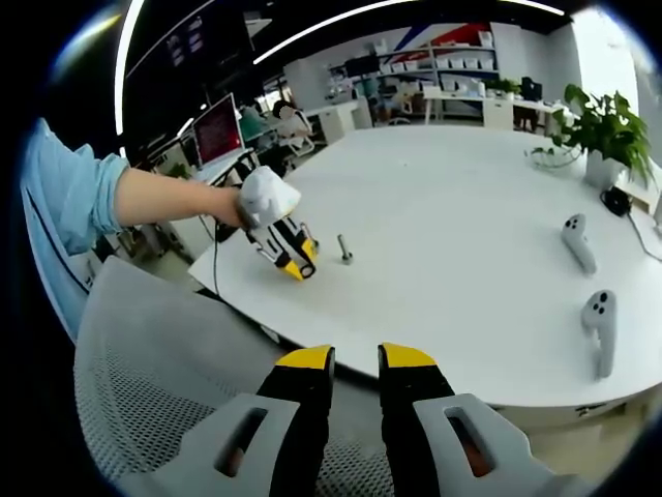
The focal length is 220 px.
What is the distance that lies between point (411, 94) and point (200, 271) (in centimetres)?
496.6

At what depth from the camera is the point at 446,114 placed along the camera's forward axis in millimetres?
3829

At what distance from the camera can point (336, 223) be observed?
496mm

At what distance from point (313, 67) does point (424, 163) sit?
225.84 inches

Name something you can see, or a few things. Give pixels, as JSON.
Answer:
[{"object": "mesh chair", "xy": [146, 352]}]

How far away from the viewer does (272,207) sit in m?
0.267

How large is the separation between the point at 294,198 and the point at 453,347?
0.942ft

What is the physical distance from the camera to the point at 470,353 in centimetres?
21.5

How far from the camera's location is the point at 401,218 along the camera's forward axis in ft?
1.457

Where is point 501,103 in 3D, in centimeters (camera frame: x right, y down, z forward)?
(188.0, -177.2, 170.8)

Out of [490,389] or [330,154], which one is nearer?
[490,389]

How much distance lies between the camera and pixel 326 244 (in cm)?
44.8

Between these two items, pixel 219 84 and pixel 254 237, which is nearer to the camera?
pixel 254 237

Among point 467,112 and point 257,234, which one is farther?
point 467,112

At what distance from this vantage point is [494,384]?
0.174 meters

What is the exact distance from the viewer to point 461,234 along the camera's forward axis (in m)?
0.364

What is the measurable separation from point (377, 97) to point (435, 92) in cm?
204.8

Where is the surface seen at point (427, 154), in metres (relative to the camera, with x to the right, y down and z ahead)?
(0.280, -0.324, 0.671)
